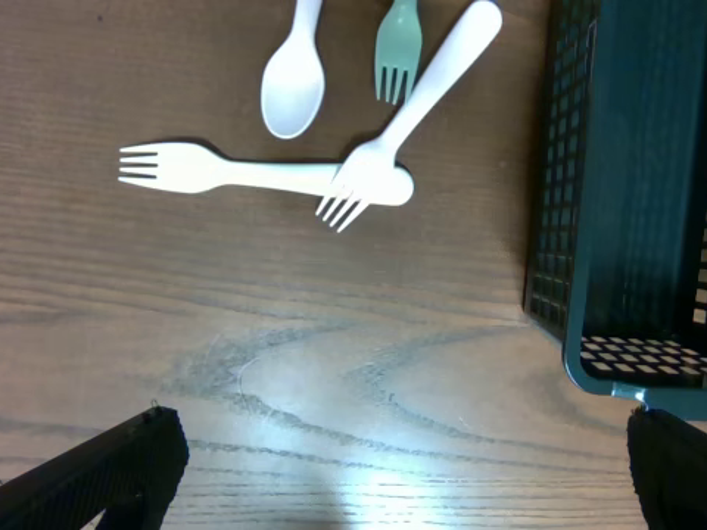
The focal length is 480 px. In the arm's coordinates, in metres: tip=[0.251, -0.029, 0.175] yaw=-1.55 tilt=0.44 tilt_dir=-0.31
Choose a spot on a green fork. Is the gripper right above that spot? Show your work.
Green fork: at (399, 30)
Where the gripper would land: (349, 309)
Error right in the picture ≈ 0.026 m
Error up in the picture ≈ 0.158 m
Picture right, in the arm's axes = (cos(yaw), sin(yaw)) = (cos(-1.55), sin(-1.55)) = (0.021, -1.000)
Picture up, in the arm's axes = (-sin(yaw), cos(yaw)) = (1.000, 0.021)
Move = error right · picture right + error up · picture up = 0.026 · (0.021, -1.000) + 0.158 · (1.000, 0.021) = (0.159, -0.023) m
Target = tip + move = (0.251, -0.029) + (0.159, -0.023) = (0.410, -0.052) m
Length of the move = √(0.159² + (-0.023)²) = 0.161 m
Lined up (within 0.02 m)? 0.161 ≥ 0.02, so no
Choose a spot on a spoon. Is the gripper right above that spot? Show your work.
Spoon: at (295, 78)
Where the gripper would land: (349, 309)
Error right in the picture ≈ -0.030 m
Error up in the picture ≈ 0.127 m
Picture right, in the arm's axes = (cos(yaw), sin(yaw)) = (cos(-1.55), sin(-1.55)) = (0.021, -1.000)
Picture up, in the arm's axes = (-sin(yaw), cos(yaw)) = (1.000, 0.021)
Move = error right · picture right + error up · picture up = -0.030 · (0.021, -1.000) + 0.127 · (1.000, 0.021) = (0.126, 0.033) m
Target = tip + move = (0.251, -0.029) + (0.126, 0.033) = (0.377, 0.004) m
Length of the move = √(0.126² + 0.033²) = 0.130 m
Lined up (within 0.02 m)? 0.130 ≥ 0.02, so no
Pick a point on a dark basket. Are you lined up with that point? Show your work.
Dark basket: at (700, 86)
Where the gripper would land: (349, 309)
Error right in the picture ≈ 0.217 m
Error up in the picture ≈ 0.140 m
Picture right, in the arm's axes = (cos(yaw), sin(yaw)) = (cos(-1.55), sin(-1.55)) = (0.021, -1.000)
Picture up, in the arm's axes = (-sin(yaw), cos(yaw)) = (1.000, 0.021)
Move = error right · picture right + error up · picture up = 0.217 · (0.021, -1.000) + 0.140 · (1.000, 0.021) = (0.145, -0.214) m
Target = tip + move = (0.251, -0.029) + (0.145, -0.214) = (0.396, -0.243) m
Length of the move = √(0.145² + (-0.214)²) = 0.258 m
Lined up (within 0.02 m)? 0.258 ≥ 0.02, so no
